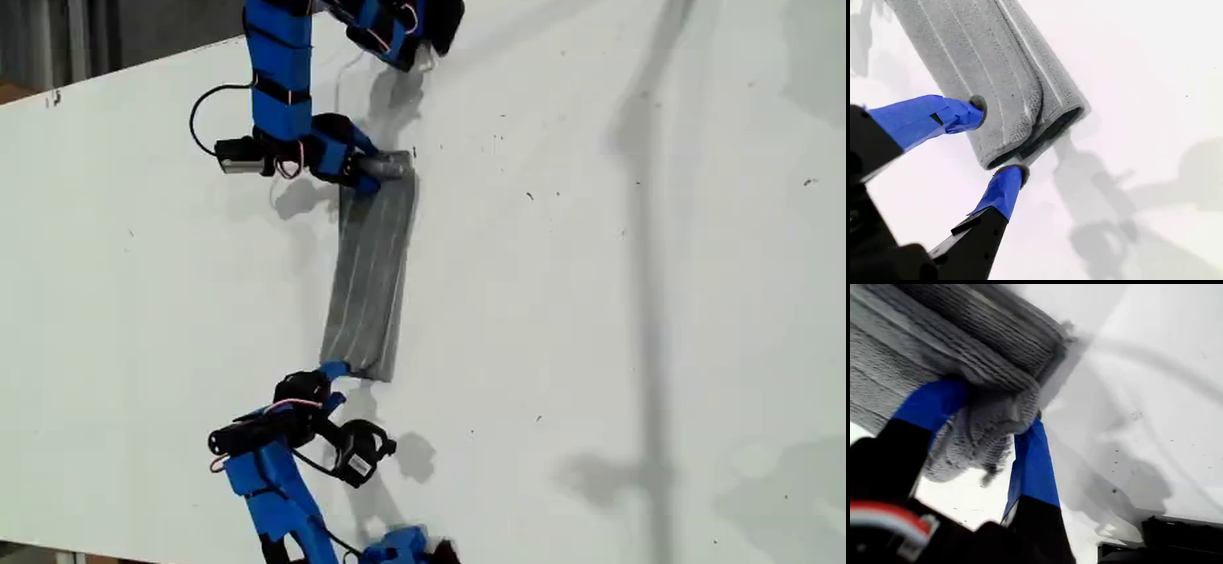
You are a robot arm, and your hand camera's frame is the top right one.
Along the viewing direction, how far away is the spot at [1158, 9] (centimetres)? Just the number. 14.9
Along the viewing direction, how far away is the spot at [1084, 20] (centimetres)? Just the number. 16.7
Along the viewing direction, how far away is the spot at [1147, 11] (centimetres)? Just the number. 15.2
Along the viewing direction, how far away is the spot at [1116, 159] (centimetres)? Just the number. 16.7
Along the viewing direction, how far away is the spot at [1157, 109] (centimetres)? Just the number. 15.5
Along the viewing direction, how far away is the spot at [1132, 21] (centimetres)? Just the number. 15.6
